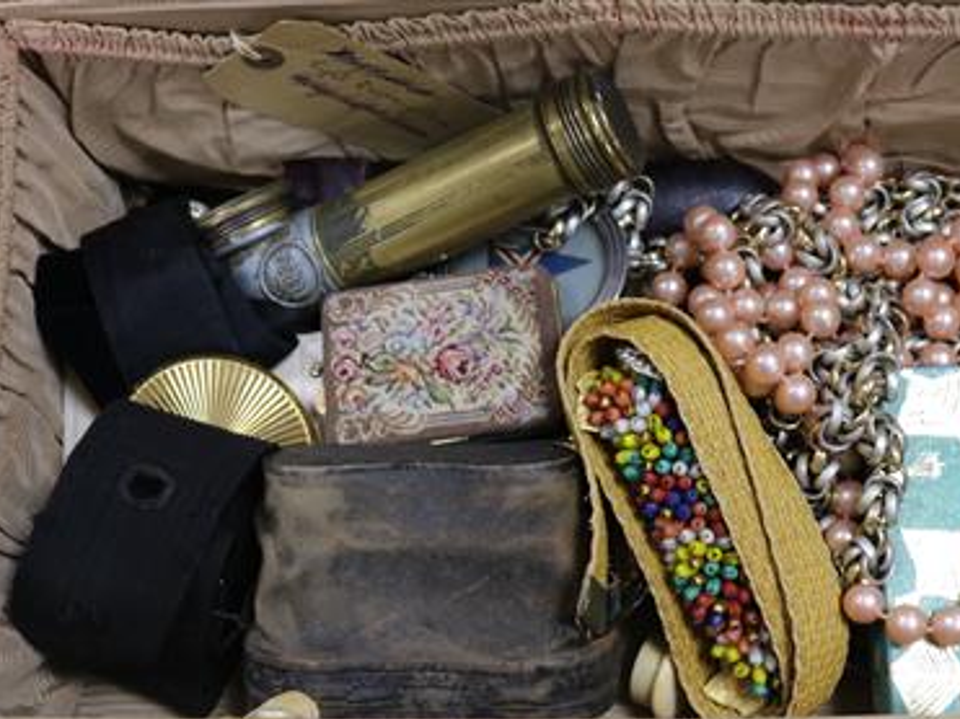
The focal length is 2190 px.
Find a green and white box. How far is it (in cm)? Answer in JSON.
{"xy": [950, 549], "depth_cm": 62.4}
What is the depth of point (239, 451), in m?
0.600
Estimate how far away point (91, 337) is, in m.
0.634
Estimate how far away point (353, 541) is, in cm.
59.2
